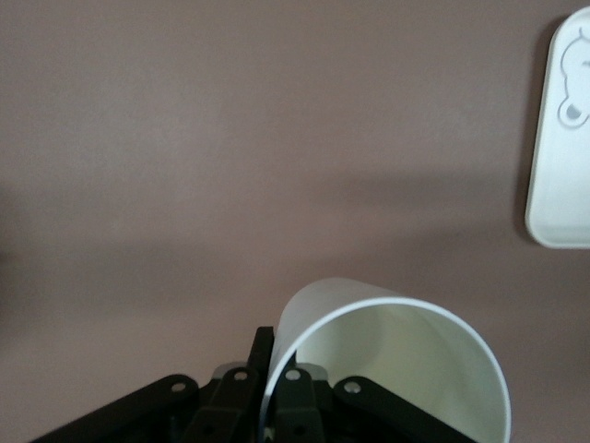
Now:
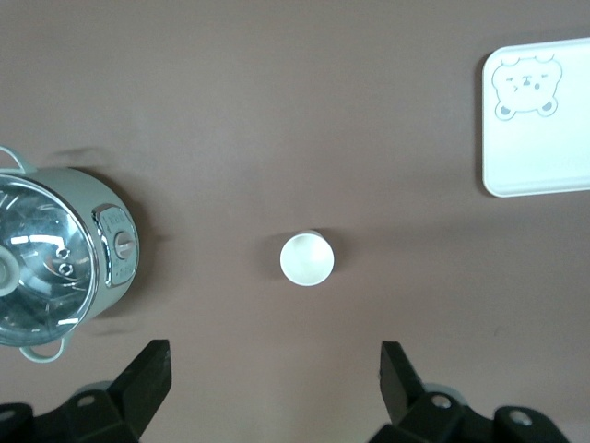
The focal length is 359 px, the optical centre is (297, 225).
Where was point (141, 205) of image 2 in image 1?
out of view
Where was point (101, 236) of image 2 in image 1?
out of view
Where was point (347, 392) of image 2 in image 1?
out of view
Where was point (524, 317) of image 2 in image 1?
[554, 423]
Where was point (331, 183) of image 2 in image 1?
[291, 195]
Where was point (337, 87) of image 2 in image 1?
[317, 37]
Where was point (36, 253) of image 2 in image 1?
out of view
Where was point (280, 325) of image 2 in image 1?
hidden
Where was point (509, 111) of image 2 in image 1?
[579, 114]
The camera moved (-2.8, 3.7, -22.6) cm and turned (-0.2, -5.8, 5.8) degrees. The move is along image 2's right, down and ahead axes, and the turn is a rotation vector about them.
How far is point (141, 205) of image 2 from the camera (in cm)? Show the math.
In image 1: out of view, so can't triangulate
Depth by eye ≈ 59.2 cm
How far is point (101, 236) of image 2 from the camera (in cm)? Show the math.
In image 1: out of view, so can't triangulate
Depth by eye ≈ 48.5 cm
